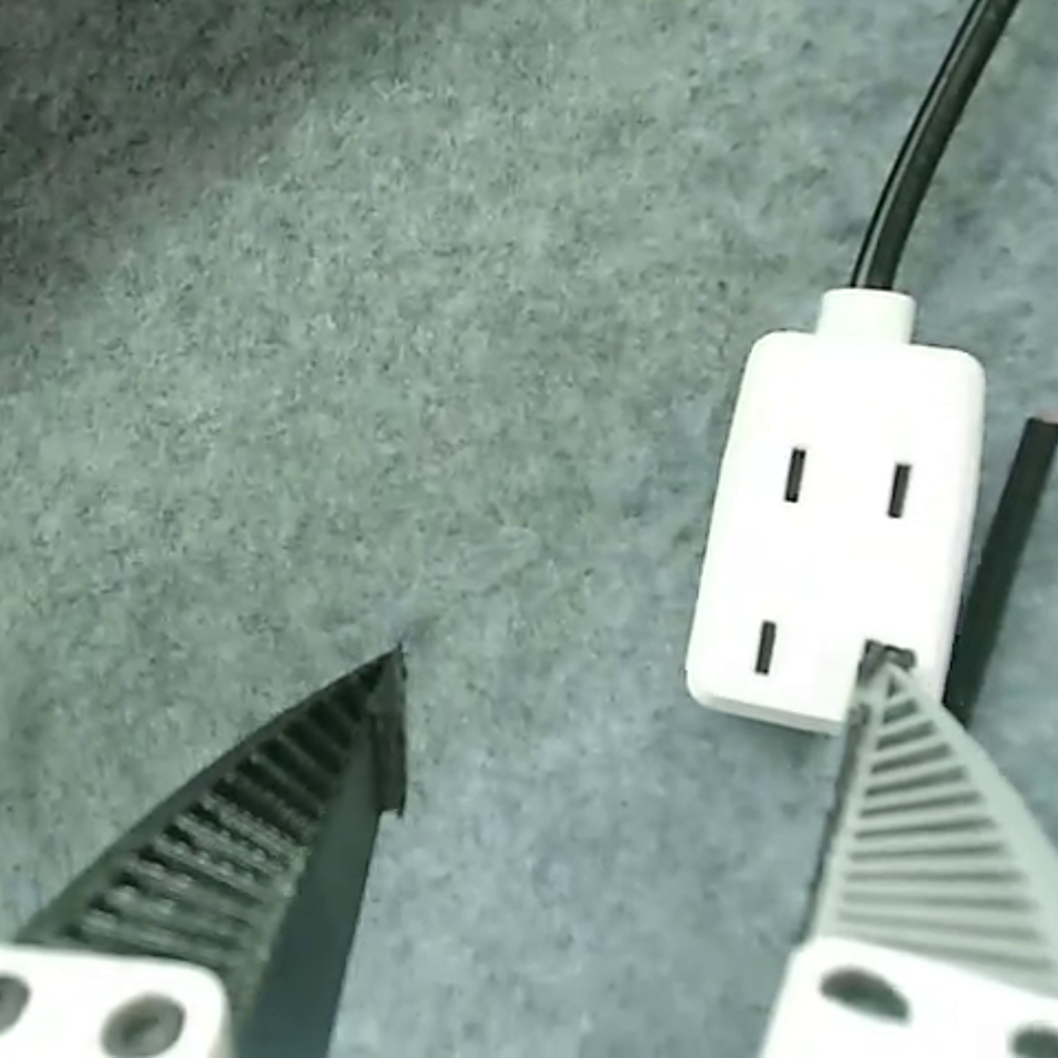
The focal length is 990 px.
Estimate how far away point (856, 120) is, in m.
0.151
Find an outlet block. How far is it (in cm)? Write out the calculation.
Location: (836, 532)
Opposite edges: (805, 727), (884, 291)
Span in the image = sqrt((884 - 805)^2 + (727 - 291)^2) = 443 px
Actual span ≈ 5.9 cm
Depth = focal length * actual span / span in the image = 990 * 5.9 / 443 = 13.2 cm
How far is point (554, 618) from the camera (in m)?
0.156
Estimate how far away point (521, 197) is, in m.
0.171
